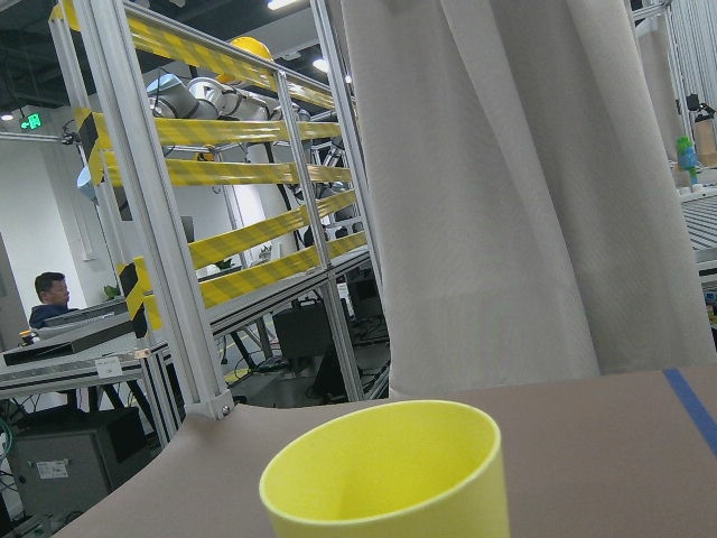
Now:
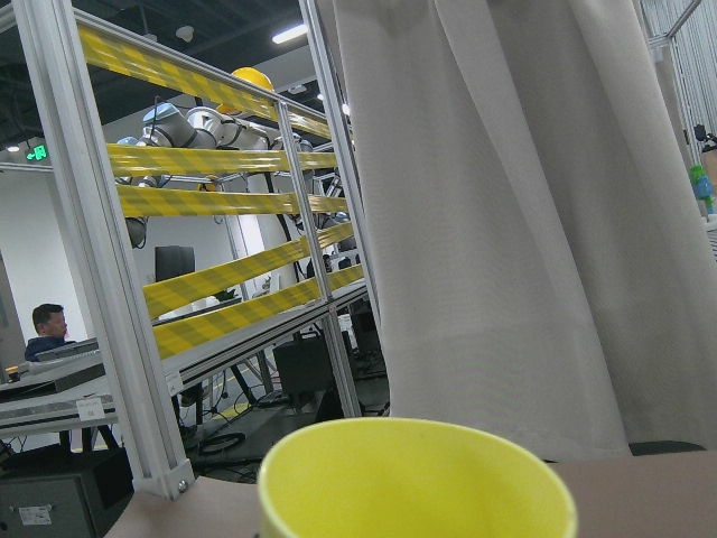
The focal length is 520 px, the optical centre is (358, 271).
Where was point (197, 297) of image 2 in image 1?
[203, 264]
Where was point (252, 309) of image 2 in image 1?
[256, 276]
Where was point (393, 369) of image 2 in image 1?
[394, 327]
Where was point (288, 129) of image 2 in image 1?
[287, 99]
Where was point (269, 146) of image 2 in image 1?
[268, 116]
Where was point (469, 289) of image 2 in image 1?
[465, 254]
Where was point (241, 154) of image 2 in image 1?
[243, 124]
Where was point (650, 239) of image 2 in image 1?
[629, 207]
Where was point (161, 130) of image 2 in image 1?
[165, 101]
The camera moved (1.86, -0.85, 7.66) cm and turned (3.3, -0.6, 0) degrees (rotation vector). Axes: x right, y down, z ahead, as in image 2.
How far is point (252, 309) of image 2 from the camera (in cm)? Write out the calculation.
Same point in image 1: (256, 276)
Lens distortion: small
Corrected for the turn = (256, 276) rotated by (-3.3, 0.6, 0) degrees = (261, 306)
Disparity in x = 261 - 252 = 9 px, too small to triangulate
Depth ≈ 176.6 cm
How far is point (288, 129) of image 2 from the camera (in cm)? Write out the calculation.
Same point in image 1: (287, 99)
Lens distortion: small
Corrected for the turn = (287, 99) rotated by (-3.3, 0.6, 0) degrees = (294, 132)
Disparity in x = 294 - 288 = 6 px, too small to triangulate
Depth ≈ 218.1 cm
